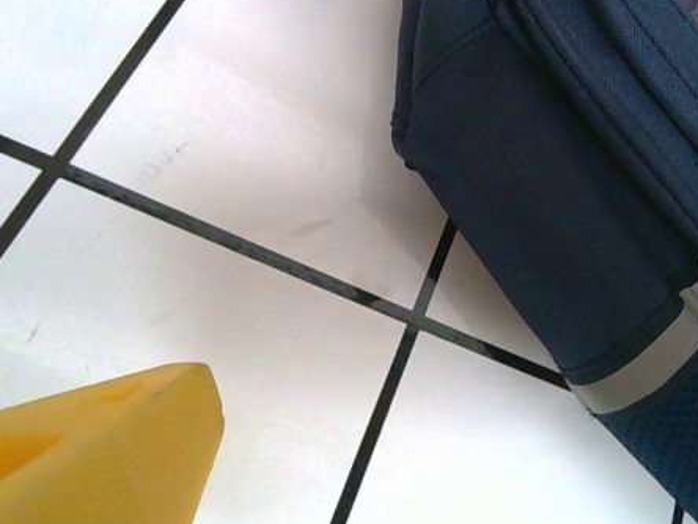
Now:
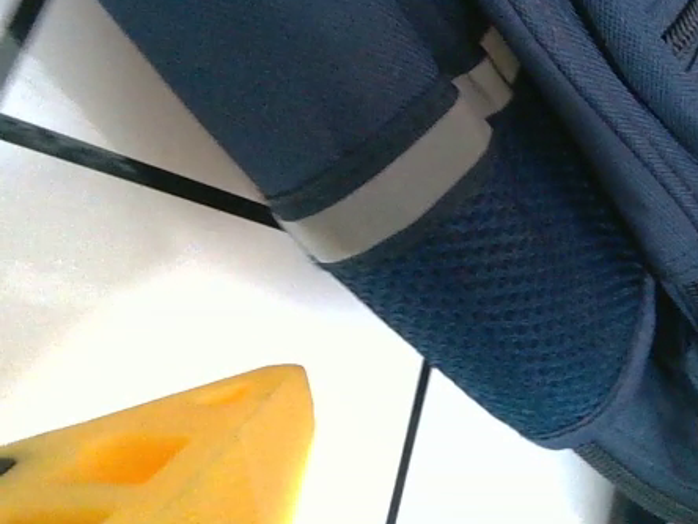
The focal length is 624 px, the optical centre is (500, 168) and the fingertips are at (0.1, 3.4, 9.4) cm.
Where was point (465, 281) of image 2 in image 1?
[693, 432]
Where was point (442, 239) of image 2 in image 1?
[675, 402]
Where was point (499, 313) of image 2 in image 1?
out of view
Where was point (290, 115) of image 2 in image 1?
[578, 320]
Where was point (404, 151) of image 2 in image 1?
[650, 343]
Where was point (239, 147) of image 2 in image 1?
[554, 339]
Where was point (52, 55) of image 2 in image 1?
[447, 282]
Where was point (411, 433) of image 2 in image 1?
out of view
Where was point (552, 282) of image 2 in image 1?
out of view
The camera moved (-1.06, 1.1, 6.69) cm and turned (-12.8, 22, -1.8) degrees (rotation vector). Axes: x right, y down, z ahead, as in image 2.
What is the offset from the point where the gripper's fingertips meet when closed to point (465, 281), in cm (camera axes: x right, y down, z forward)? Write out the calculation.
Match in image 1: (693, 432)
Lens distortion: too large to triangulate
Depth by eye ≈ 11.2 cm
Right of the camera = (x − centre x) × depth / focal length = (465 − 500) × 11.2 / 624 = -0.6 cm
Down from the camera = (y − centre y) × depth / focal length = (281 − 168) × 11.2 / 624 = 2.0 cm
Offset = (right, down, depth) − fingertips = (-0.6, 2.0, 11.2) − (0.1, 3.4, 9.4) = (-0.7, -1.4, 1.8) cm
Between the fingers? no
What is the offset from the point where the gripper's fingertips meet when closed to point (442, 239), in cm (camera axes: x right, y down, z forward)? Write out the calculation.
Match in image 1: (675, 402)
Lens distortion: small, but the shift is too small to rely on once the turn is undone
Depth by eye ≈ 10.8 cm
Right of the camera = (x − centre x) × depth / focal length = (442 − 500) × 10.8 / 624 = -1.0 cm
Down from the camera = (y − centre y) × depth / focal length = (239 − 168) × 10.8 / 624 = 1.2 cm
Offset = (right, down, depth) − fingertips = (-1.0, 1.2, 10.8) − (0.1, 3.4, 9.4) = (-1.1, -2.2, 1.4) cm
Between the fingers? no
